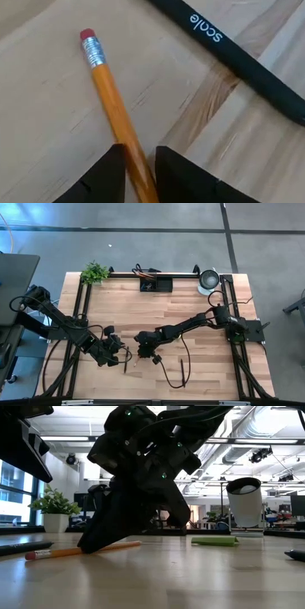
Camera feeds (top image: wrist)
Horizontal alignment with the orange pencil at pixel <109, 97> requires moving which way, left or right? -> left
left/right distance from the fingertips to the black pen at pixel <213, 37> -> 2.7 centimetres right
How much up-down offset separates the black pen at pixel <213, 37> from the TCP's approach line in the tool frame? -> 4.5 centimetres up
